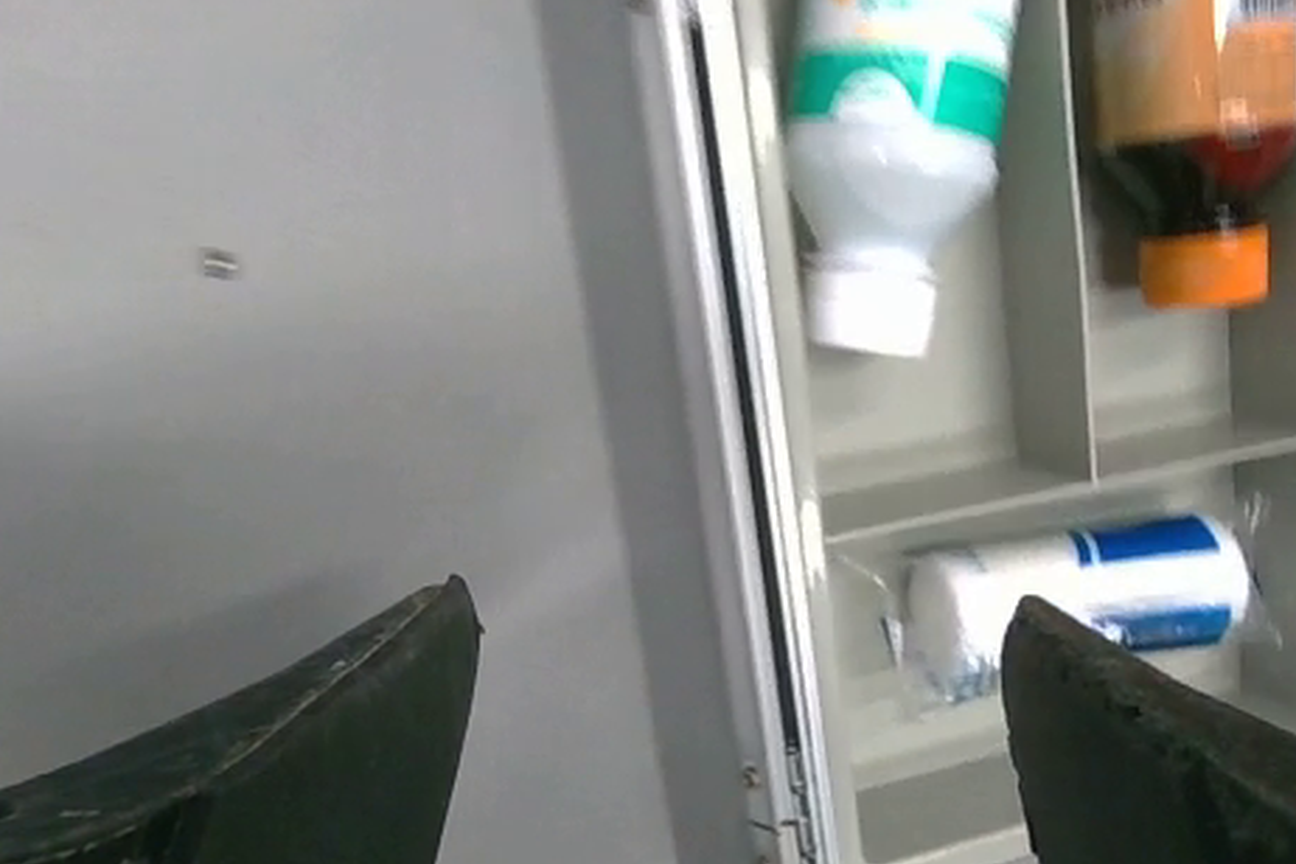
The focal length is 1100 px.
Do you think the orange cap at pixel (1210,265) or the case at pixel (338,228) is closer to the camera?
The case
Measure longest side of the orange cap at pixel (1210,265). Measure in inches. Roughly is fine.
1 inch
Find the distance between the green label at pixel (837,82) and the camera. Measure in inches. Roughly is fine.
9 inches
